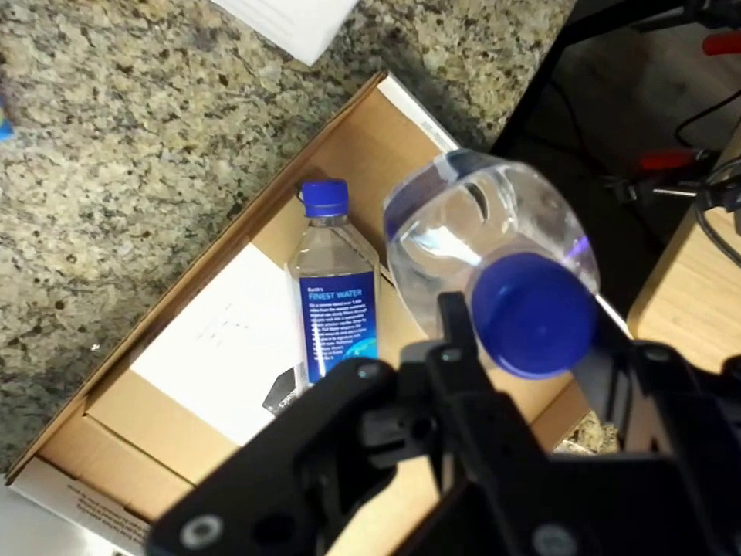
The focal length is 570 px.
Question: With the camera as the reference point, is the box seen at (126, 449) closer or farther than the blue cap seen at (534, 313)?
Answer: Farther.

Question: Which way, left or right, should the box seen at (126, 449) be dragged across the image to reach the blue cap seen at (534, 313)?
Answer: Right.

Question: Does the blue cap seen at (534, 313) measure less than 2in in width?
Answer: Yes.

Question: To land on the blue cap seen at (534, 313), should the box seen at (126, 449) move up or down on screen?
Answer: Up.

